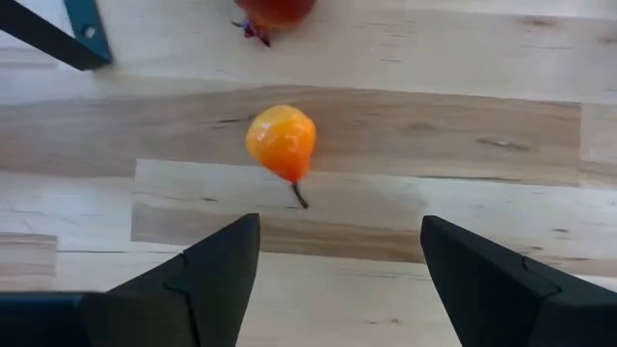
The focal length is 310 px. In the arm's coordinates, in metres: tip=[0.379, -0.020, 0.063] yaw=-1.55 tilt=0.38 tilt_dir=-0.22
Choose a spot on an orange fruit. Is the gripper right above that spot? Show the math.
Orange fruit: at (282, 142)
Spot straight below the gripper: (320, 214)
Error right in the picture ≈ -0.019 m
Error up in the picture ≈ 0.035 m
Picture right, in the arm's axes = (cos(yaw), sin(yaw)) = (cos(-1.55), sin(-1.55)) = (0.021, -1.000)
Picture up, in the arm's axes = (-sin(yaw), cos(yaw)) = (1.000, 0.021)
Move = error right × picture right + error up × picture up = -0.019 × (0.021, -1.000) + 0.035 × (1.000, 0.021) = (0.035, 0.020) m
New position = tip + move = (0.379, -0.020) + (0.035, 0.020) = (0.414, 0.000) m
Length of the move = √(0.035² + 0.020²) = 0.040 m
Lined up (within 0.02 m)? 0.040 ≥ 0.02, so no
